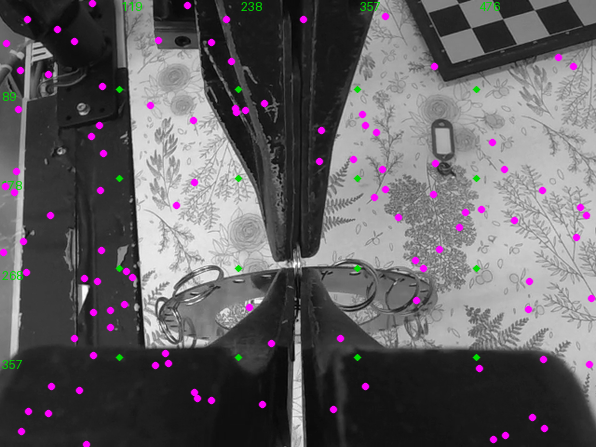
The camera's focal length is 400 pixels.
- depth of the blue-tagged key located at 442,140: 41 centimeters
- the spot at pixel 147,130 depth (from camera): 45 centimeters
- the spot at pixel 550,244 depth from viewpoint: 37 centimeters
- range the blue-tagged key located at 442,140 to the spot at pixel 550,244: 14 centimeters
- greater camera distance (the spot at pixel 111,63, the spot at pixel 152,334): the spot at pixel 111,63
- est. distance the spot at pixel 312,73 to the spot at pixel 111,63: 45 centimeters
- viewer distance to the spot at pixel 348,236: 39 centimeters
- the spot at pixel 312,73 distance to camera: 11 centimeters
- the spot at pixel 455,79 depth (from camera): 43 centimeters
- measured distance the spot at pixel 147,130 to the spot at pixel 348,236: 25 centimeters
